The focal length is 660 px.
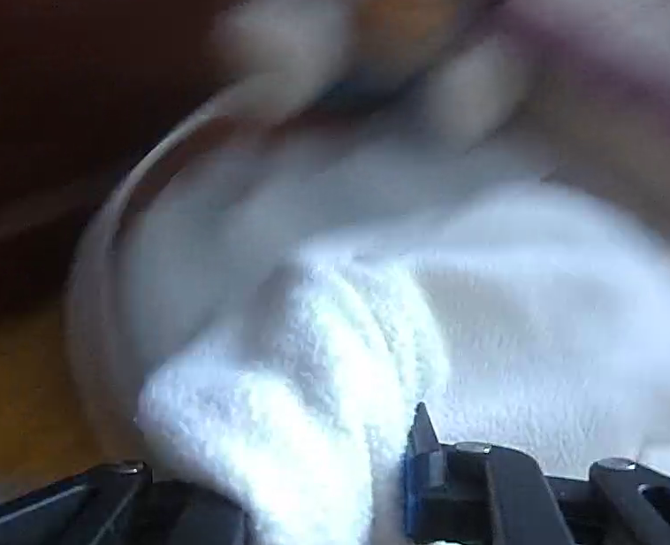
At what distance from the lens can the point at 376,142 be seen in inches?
25.84

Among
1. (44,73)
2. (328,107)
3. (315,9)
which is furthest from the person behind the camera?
(328,107)

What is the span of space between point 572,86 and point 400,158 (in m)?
0.204

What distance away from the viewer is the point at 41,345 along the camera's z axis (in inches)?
15.39

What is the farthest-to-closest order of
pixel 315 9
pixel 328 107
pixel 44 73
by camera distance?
1. pixel 328 107
2. pixel 315 9
3. pixel 44 73

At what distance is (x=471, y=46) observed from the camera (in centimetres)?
60.6

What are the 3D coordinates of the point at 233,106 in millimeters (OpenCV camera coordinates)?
(-70, -114, 445)

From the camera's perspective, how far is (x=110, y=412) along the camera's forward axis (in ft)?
1.130

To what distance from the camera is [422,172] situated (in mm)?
630

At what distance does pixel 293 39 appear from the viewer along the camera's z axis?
0.512 meters

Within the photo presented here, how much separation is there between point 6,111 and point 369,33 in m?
0.340

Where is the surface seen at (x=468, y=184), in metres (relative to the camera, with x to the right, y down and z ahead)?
(0.129, -0.086, 0.631)

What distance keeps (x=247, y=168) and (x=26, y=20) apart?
0.289m

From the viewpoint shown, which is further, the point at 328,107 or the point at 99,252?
the point at 328,107

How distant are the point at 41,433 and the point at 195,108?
0.765ft

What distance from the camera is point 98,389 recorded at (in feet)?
1.146

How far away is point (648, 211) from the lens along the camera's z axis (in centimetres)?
63.9

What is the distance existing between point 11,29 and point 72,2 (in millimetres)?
36

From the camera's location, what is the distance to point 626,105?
607 mm

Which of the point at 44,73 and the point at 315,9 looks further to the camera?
the point at 315,9

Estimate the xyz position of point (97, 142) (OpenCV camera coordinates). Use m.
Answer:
(-0.146, -0.079, 0.383)

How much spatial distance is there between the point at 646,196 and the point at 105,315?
542 millimetres
